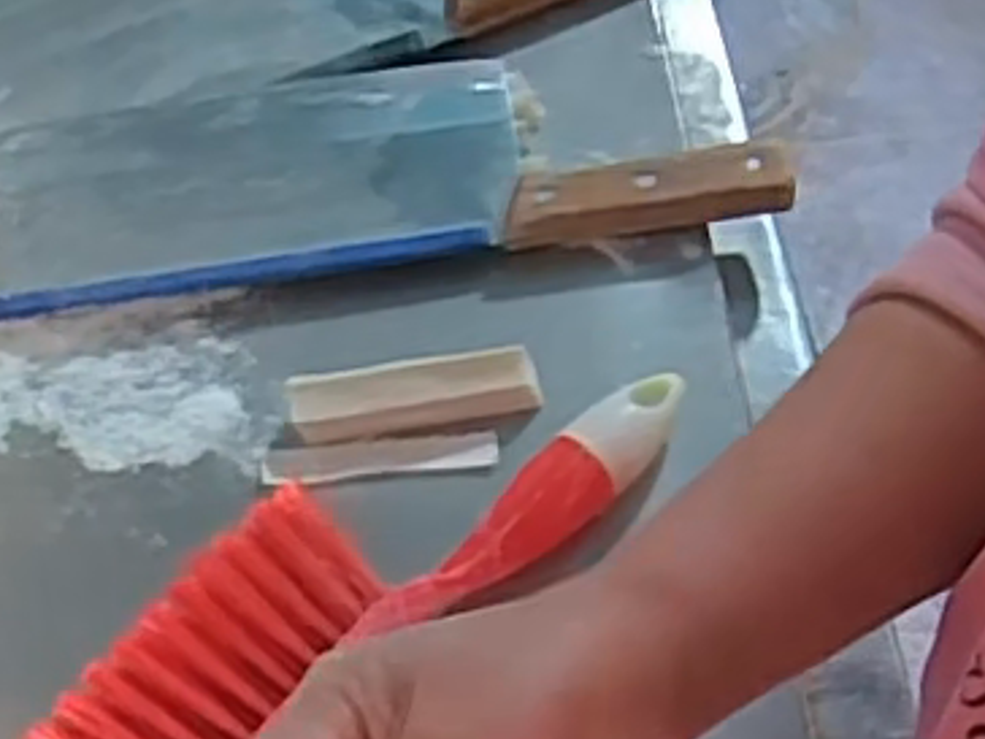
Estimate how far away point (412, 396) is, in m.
0.579
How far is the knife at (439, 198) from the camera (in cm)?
64.4
